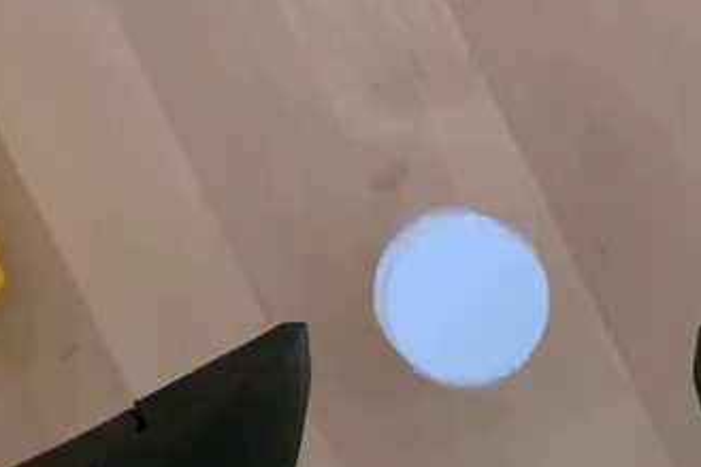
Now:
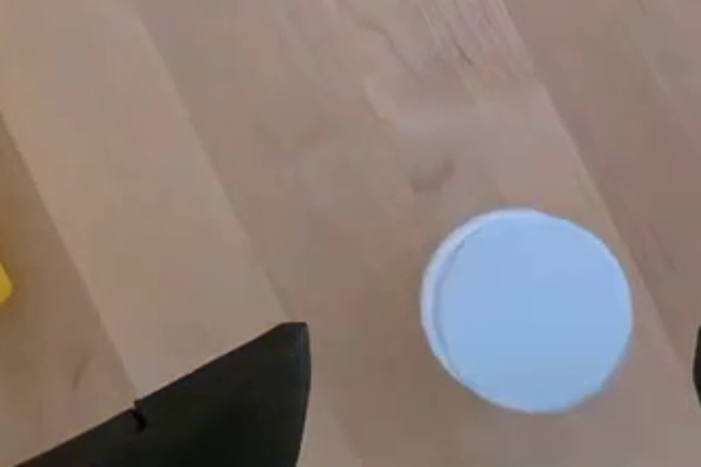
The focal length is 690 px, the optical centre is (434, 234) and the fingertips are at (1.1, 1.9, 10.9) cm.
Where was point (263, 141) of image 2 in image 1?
[236, 144]
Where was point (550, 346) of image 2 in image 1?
[481, 332]
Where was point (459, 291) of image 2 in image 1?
[404, 286]
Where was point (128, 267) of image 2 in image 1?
[114, 262]
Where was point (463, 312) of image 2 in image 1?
[408, 304]
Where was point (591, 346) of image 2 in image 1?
[514, 327]
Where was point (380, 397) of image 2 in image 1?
[343, 379]
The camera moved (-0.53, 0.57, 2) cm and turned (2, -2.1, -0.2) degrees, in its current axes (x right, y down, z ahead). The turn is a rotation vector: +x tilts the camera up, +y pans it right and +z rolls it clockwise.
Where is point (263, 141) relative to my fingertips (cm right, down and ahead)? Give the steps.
Same point in image 1: (236, 144)
Lens distortion: small
Corrected for the turn = (236, 144) rotated by (-2, 2.1, 0.2) degrees = (264, 169)
Disparity in y = 169 - 141 = 28 px
Pixels from centre = 169 - 234 = -65 px
Depth = (focal length · move down - pixels from centre · move ahead) / disparity = (690 · 0.57 - (-65) · 2) / 28 = (393.3 - (-130)) / 28 = 523.3 / 28 = 18.7 cm
Right of the camera = (x - centre x) · depth / focal length = (263 - 434) · 18.7 / 690 = -4.6 cm
Down from the camera = (y - centre y) · depth / focal length = (141 - 234) · 18.7 / 690 = -2.5 cm
From the fingertips = (right, down, depth) - fingertips = (-4.6, -2.5, 18.7) - (1.1, 1.9, 10.9) = (-5.7, -4.4, 7.8) cm
If I closed now, would that point be between the fingertips? no
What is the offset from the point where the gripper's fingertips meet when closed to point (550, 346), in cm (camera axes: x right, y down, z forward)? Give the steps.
Same point in image 1: (481, 332)
Lens distortion: small
Corrected for the turn = (481, 332) rotated by (-2, 2.1, 0.2) degrees = (506, 357)
Disparity in x = 506 - 550 = -44 px
Pixels from centre = 506 - 434 = 72 px
Depth = (focal length · move right - pixels from centre · move ahead) / disparity = (690 · (-0.53) - 72 · 2) / (-44) = (-365.7 - 144) / (-44) = -509.7 / (-44) = 11.6 cm
Right of the camera = (x - centre x) · depth / focal length = (550 - 434) · 11.6 / 690 = 2.0 cm
Down from the camera = (y - centre y) · depth / focal length = (346 - 234) · 11.6 / 690 = 1.9 cm
From the fingertips = (right, down, depth) - fingertips = (2.0, 1.9, 11.6) - (1.1, 1.9, 10.9) = (0.9, 0.0, 0.7) cm
If I closed now, would that point be between the fingertips? maybe
